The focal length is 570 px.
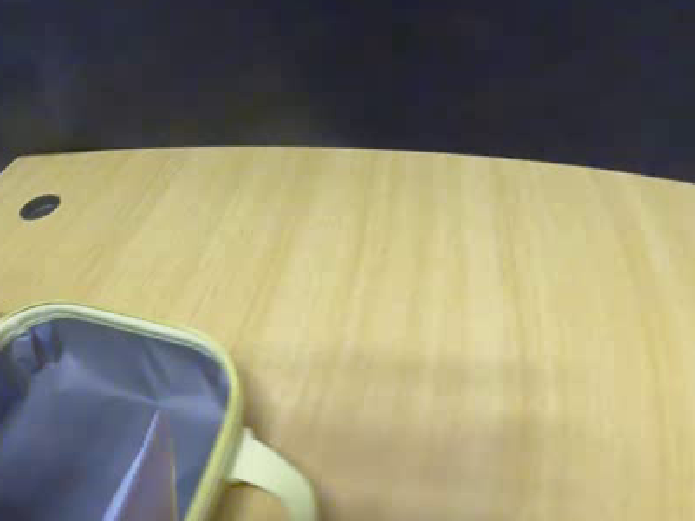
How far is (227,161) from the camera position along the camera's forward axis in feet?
2.108

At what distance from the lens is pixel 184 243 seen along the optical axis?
1.721ft

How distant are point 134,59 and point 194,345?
0.408 meters

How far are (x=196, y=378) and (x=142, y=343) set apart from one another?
0.152 ft

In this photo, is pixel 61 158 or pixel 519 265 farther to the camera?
pixel 61 158

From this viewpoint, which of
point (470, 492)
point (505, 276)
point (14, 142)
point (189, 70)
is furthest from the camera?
point (14, 142)

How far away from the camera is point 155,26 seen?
1.716 feet

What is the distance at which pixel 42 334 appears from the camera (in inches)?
14.52

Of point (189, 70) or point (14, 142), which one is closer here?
point (189, 70)

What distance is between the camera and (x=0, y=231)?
57.2 cm

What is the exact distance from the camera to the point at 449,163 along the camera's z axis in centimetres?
62.0

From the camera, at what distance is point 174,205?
1.901 feet

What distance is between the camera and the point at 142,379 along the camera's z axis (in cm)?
36.9

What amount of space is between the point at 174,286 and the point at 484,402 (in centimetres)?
28.4

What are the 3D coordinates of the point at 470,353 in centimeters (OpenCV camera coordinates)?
(9.5, 7.3, 40.6)

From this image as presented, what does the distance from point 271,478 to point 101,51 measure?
0.534 meters

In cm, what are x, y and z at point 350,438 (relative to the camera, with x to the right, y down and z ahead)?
(0.8, 12.8, 35.1)

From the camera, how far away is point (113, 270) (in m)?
0.499

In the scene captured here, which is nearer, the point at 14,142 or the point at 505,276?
the point at 505,276

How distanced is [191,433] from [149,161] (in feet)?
1.449

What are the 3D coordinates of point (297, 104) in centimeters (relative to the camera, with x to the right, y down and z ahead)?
(-4.5, -19.5, 60.6)

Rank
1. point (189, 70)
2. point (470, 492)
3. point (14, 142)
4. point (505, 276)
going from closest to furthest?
point (470, 492) < point (505, 276) < point (189, 70) < point (14, 142)

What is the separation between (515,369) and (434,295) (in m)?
0.098
